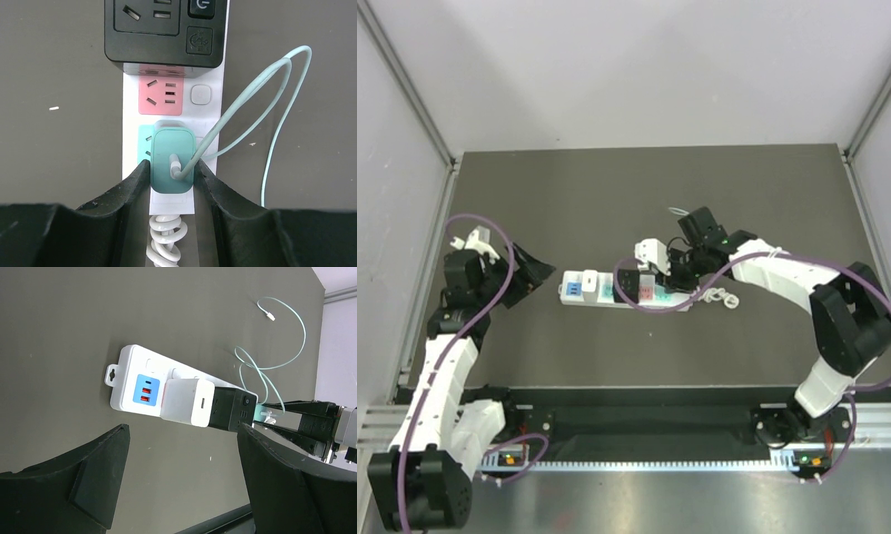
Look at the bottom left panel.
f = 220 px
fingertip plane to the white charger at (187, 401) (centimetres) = 7.8
